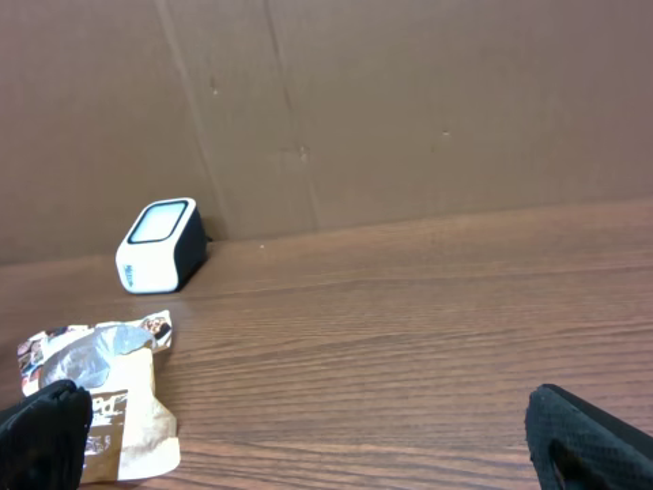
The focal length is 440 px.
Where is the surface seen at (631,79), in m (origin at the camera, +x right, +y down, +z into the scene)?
(0.345, -0.187, 0.500)

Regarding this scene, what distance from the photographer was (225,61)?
0.58 metres

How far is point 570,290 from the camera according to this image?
16.25 inches

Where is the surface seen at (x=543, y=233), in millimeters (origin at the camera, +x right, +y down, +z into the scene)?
(254, -13, 520)

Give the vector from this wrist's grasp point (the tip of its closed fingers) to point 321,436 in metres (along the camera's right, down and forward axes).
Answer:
(-0.001, 0.104, 0.225)

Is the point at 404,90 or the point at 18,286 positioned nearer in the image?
the point at 404,90

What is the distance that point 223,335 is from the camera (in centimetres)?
46.1

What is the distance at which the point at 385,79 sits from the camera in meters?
0.55

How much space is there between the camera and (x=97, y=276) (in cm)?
67.1

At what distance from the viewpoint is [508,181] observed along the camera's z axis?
577 millimetres

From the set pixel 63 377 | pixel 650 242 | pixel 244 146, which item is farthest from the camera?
pixel 244 146

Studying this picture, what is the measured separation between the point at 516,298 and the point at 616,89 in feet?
0.95

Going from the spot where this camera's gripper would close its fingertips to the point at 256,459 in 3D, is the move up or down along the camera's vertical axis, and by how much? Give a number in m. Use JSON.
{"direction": "down", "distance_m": 0.118}

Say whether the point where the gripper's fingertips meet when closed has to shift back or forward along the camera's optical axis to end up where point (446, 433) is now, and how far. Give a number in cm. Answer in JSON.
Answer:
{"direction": "forward", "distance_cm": 20.6}

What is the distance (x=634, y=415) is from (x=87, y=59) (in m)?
0.73

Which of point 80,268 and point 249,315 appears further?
point 80,268

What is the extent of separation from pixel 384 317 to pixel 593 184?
341mm

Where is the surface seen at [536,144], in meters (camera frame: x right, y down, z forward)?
(0.261, -0.124, 0.551)

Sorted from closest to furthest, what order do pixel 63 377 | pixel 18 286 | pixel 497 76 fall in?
pixel 63 377 < pixel 497 76 < pixel 18 286

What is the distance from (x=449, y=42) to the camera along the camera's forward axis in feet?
1.70

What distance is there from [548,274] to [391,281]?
159 millimetres

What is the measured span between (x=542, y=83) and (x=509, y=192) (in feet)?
0.45

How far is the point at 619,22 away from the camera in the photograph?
1.566ft

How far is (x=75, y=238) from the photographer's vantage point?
77.4 cm

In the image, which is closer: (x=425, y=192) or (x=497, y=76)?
(x=497, y=76)

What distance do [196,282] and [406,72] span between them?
37.9cm

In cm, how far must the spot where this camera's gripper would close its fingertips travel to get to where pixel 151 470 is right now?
28.6
